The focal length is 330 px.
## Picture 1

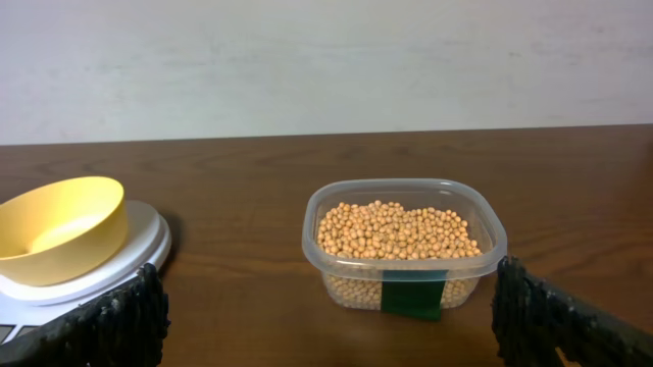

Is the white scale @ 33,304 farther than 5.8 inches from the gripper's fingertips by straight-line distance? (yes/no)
Yes.
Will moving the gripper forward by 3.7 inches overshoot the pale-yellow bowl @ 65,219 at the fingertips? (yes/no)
No.
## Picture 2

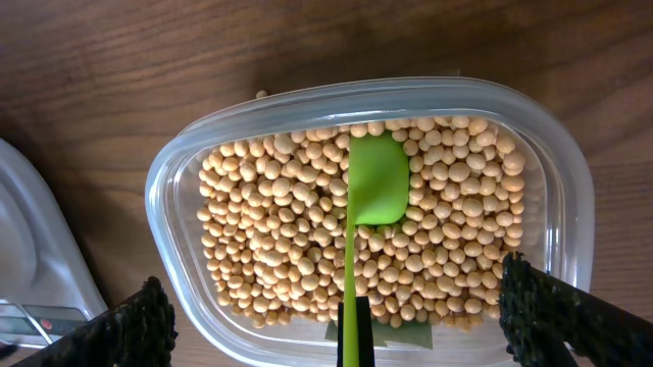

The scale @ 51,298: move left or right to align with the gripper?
Right.
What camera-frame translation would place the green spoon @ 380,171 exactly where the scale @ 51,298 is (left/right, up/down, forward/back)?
Left by 9.7 inches / down by 4.0 inches / forward by 5.5 inches.
